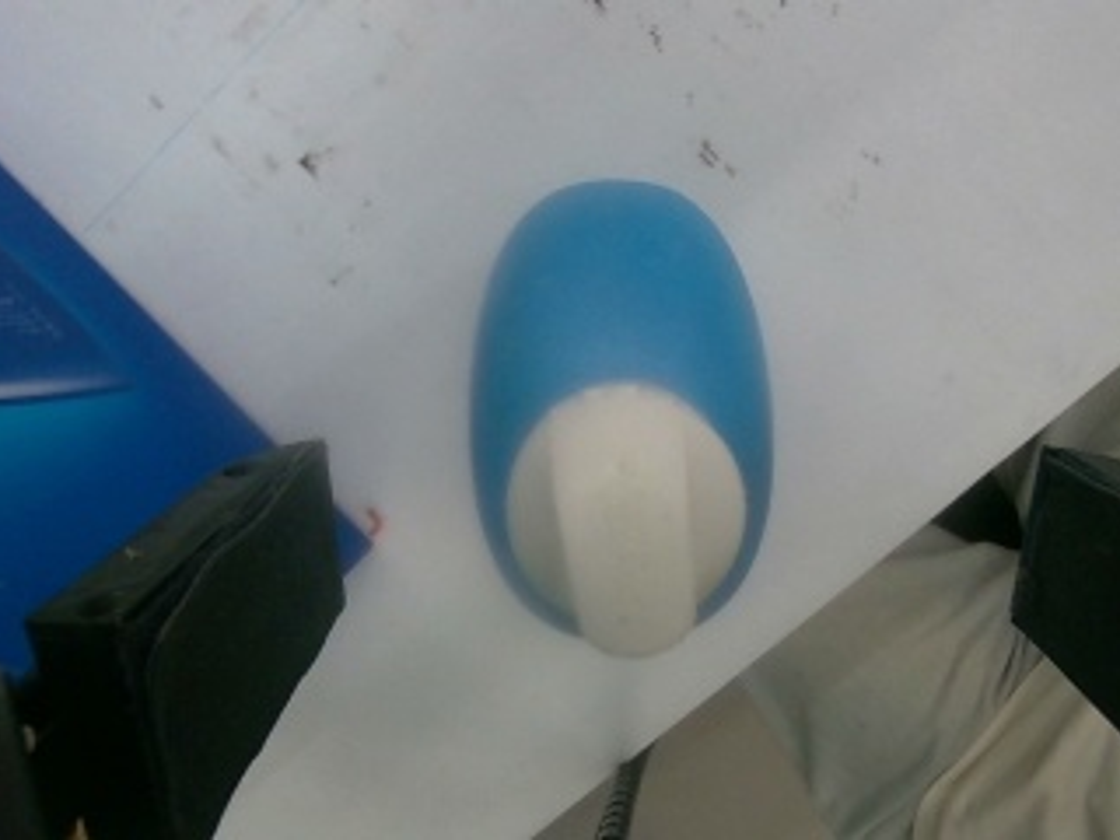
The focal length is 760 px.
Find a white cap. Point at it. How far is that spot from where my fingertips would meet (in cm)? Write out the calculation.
Where the fingertips would meet: at (663, 471), depth ≈ 11.4 cm
White cap: at (628, 502), depth ≈ 9.3 cm
Forward = object depth − fingertip depth = 9.3 − 11.4 = -2.1 cm
Right of the fingertips ≈ -0.6 cm
Down from the fingertips ≈ 0.3 cm
Total distance = √(forward² + right² + down²) = √((-2.1)² + (-0.6)² + 0.3²) = 2.2 cm
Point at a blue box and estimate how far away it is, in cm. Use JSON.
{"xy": [43, 421], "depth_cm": 20.1}
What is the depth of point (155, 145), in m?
0.275
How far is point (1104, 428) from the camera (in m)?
0.431
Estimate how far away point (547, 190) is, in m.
0.278
